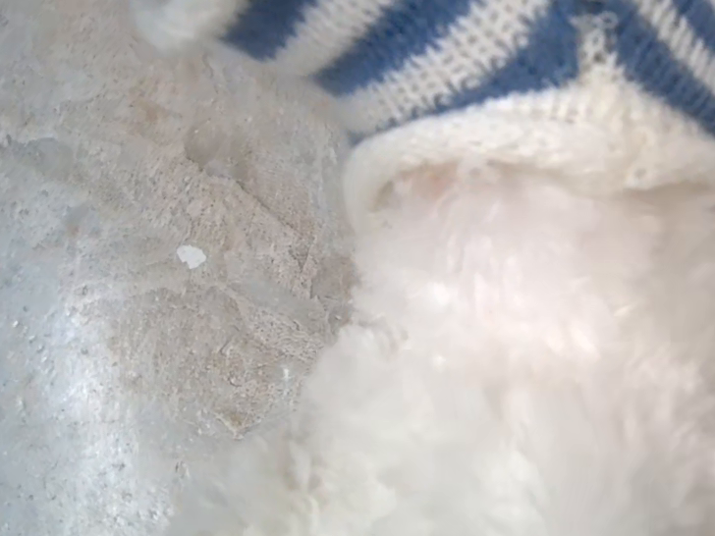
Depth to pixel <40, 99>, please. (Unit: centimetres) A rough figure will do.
Approx. 27 cm.
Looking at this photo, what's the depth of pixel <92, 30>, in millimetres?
Approx. 274 mm.
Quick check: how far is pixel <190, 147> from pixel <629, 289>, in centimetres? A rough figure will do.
Approx. 19 cm.
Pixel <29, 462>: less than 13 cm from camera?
No.
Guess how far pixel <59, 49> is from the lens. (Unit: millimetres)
Approx. 273 mm.
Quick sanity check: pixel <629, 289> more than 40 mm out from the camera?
Yes.
